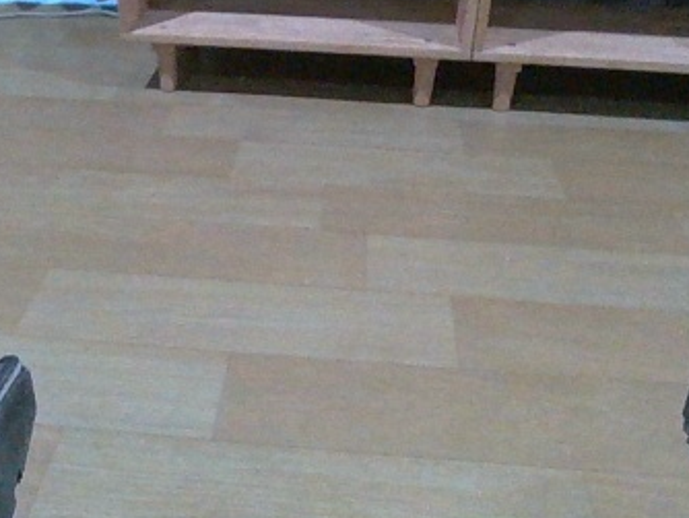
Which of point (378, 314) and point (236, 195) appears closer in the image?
point (378, 314)

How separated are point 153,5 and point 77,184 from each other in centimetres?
53.7

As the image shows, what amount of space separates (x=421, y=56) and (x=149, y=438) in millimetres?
893

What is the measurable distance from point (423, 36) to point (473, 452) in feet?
2.927

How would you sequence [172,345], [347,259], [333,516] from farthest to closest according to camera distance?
1. [347,259]
2. [172,345]
3. [333,516]

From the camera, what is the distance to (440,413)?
83.6 centimetres

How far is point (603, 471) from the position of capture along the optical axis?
78.5 centimetres

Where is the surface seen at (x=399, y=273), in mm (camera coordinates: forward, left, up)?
(1025, -66, -17)

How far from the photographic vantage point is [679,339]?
3.136ft

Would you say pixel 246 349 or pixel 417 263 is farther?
pixel 417 263

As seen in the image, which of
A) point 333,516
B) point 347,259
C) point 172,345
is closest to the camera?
point 333,516

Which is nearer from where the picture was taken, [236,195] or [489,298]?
[489,298]

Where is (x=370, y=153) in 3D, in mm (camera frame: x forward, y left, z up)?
(1289, -39, 165)

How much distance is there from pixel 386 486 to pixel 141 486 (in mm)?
220

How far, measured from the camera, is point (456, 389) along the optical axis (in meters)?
0.866

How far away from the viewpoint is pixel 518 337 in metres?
0.941

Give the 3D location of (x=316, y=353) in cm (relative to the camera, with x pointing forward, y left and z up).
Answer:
(89.5, 3.1, -10.1)

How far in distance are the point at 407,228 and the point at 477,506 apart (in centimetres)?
45.3

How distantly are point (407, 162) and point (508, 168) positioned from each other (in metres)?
0.154

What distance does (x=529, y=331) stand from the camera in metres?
0.949

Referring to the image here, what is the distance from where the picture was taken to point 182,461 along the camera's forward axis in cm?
76.0

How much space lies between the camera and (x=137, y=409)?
810 mm

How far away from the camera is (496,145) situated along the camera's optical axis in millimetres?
1334
